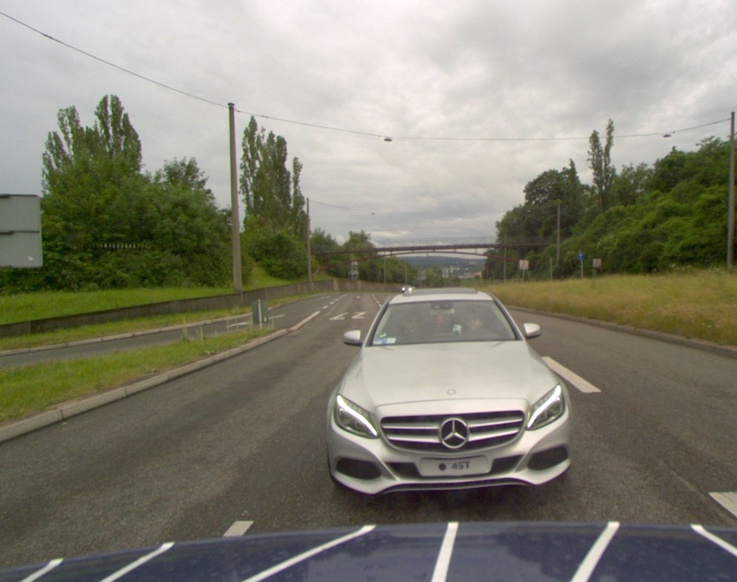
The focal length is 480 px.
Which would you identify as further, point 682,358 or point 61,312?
point 61,312

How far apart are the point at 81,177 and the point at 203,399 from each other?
32417mm

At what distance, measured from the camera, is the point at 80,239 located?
30435 millimetres

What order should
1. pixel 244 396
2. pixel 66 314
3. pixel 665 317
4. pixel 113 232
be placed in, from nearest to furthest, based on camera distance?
pixel 244 396 < pixel 665 317 < pixel 66 314 < pixel 113 232

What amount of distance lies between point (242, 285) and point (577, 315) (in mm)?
20271

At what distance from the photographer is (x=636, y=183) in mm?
71388

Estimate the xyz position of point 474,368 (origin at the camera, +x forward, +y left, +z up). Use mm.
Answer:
(3877, -913, -644)

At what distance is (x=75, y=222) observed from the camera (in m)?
30.5

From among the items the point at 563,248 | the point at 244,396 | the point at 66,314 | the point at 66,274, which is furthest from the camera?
the point at 563,248

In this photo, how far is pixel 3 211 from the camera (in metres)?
11.2

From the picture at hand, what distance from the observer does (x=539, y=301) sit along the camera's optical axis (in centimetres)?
2017

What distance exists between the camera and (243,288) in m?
30.1

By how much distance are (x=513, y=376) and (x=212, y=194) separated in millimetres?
36213

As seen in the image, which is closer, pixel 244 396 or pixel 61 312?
pixel 244 396

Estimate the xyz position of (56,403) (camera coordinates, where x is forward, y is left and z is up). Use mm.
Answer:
(7583, 4210, -1558)

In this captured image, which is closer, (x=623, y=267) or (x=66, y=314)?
(x=66, y=314)

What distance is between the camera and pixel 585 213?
70414mm

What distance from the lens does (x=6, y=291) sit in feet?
99.3

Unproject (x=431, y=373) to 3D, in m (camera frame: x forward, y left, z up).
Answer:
(3.85, -0.55, -0.67)

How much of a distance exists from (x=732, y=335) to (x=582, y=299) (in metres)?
8.30

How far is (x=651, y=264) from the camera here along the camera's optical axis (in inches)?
1530

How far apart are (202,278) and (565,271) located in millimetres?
44404

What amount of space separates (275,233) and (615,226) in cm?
3865
